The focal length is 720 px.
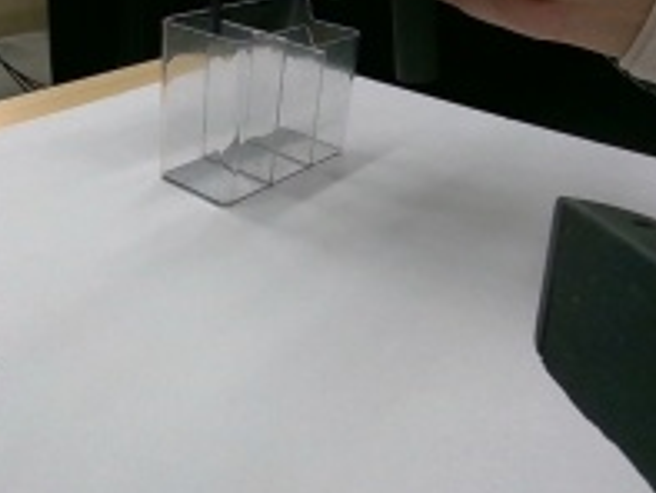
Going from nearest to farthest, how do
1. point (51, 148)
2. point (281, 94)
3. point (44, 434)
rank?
1. point (44, 434)
2. point (281, 94)
3. point (51, 148)

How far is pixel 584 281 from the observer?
0.317 ft

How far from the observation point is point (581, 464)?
0.291 meters

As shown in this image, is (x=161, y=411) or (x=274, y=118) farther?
(x=274, y=118)

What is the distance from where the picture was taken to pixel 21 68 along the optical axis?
1654 millimetres

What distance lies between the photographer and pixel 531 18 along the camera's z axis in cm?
36.9

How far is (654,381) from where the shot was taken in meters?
0.086

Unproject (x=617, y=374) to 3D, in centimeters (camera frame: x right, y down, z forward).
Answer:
(3.3, 1.5, 9.1)

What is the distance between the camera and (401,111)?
603mm

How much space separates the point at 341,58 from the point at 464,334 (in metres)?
0.197

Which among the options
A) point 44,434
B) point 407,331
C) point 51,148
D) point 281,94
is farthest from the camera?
point 51,148

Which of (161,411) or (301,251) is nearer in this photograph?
(161,411)

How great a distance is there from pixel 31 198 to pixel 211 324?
153 mm

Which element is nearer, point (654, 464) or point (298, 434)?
point (654, 464)

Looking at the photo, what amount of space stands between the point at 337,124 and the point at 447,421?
246 mm

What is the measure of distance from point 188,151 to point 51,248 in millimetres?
104

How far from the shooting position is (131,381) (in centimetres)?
28.5

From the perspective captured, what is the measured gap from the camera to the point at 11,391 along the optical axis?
0.881ft

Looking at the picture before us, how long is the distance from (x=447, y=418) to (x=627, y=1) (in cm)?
20.3

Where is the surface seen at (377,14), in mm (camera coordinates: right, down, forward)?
(76, -360, 1123)

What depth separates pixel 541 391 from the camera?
323mm

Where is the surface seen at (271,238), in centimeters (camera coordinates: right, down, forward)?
(-3.2, -0.5, 40.0)

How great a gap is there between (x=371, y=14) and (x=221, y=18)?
2.453 feet
